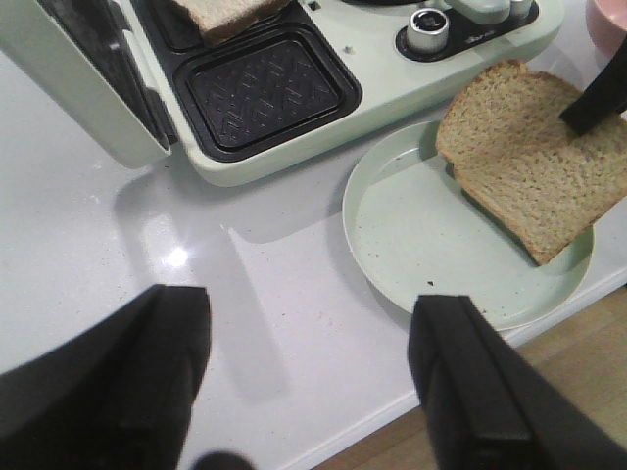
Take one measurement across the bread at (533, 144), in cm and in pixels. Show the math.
Actual size ≈ 13.6 cm
Edges: (471, 82), (603, 214)
Size in the image = √((603 - 471)² + (214 - 82)²) = 187 px
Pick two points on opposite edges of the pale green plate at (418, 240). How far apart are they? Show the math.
Actual size ≈ 17.7 cm
Edges: (353, 169), (554, 308)
Size in the image = √((554 - 353)² + (308 - 169)²) = 244 px
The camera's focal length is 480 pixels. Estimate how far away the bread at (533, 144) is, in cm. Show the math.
Depth = focal length × actual size / size in the image = 480 × 13.6 / 187 = 34.9 cm
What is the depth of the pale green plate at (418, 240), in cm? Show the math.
Depth = focal length × actual size / size in the image = 480 × 17.7 / 244 = 34.8 cm
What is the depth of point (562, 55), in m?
0.463
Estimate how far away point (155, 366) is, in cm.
8.4
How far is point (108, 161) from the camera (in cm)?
43.8
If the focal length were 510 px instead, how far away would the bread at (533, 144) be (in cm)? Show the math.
Depth = focal length × actual size / size in the image = 510 × 13.6 / 187 = 37.1 cm
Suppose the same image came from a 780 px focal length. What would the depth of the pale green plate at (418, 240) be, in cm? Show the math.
Depth = focal length × actual size / size in the image = 780 × 17.7 / 244 = 56.6 cm
